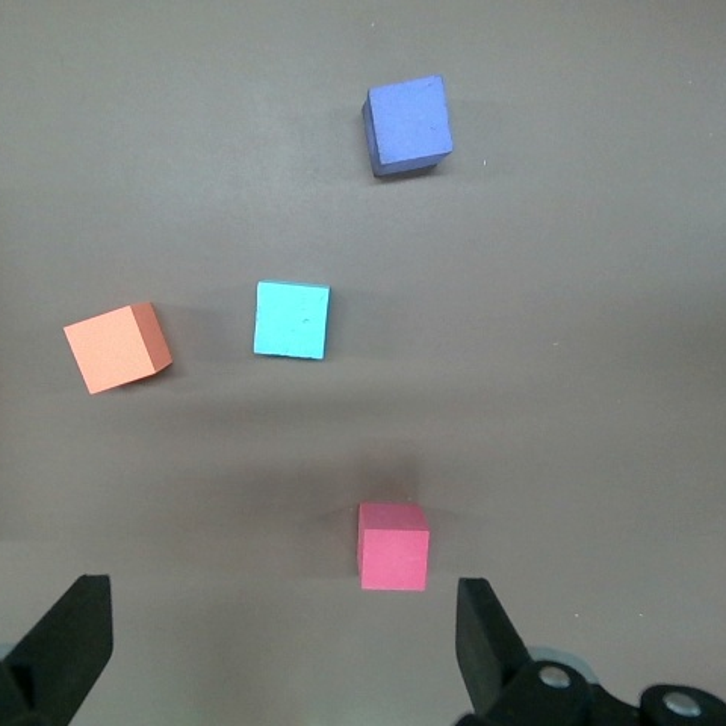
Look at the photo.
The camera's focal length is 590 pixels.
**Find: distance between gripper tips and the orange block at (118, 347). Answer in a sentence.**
The straight-line distance between the gripper tips and the orange block at (118, 347) is 364 mm.

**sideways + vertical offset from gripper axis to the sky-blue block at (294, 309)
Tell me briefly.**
You'd move 15 mm left and 83 mm up.

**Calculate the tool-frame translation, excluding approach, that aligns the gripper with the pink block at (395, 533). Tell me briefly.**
Shift 73 mm right and 113 mm down.

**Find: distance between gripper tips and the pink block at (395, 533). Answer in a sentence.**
The straight-line distance between the gripper tips and the pink block at (395, 533) is 371 mm.

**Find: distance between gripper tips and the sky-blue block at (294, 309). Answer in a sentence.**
The straight-line distance between the gripper tips and the sky-blue block at (294, 309) is 336 mm.

